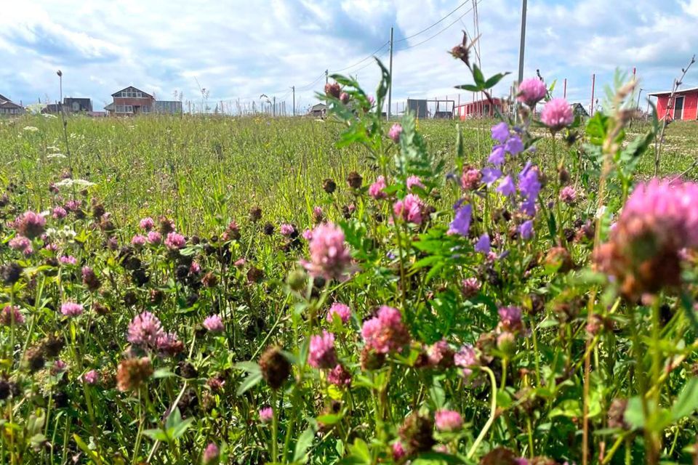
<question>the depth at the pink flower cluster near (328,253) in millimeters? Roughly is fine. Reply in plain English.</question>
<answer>The pink flower cluster near (328,253) lies at roughly 346 mm from the camera.</answer>
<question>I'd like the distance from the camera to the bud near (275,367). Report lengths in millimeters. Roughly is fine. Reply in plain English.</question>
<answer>The bud near (275,367) appears at a camera distance of 378 mm.</answer>
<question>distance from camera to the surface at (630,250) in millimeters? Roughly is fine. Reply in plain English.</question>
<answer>The estimated depth of the surface at (630,250) from the camera is 238 mm.</answer>
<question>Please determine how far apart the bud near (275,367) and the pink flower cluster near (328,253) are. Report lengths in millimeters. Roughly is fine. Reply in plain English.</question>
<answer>The straight-line distance between the bud near (275,367) and the pink flower cluster near (328,253) is 79 mm.</answer>
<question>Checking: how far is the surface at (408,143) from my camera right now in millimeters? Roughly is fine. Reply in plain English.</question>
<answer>In this image, the depth of the surface at (408,143) is roughly 450 mm.</answer>
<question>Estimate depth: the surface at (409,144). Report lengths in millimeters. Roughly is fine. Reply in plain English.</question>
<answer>The distance between the camera and the surface at (409,144) comes out to 451 mm.</answer>
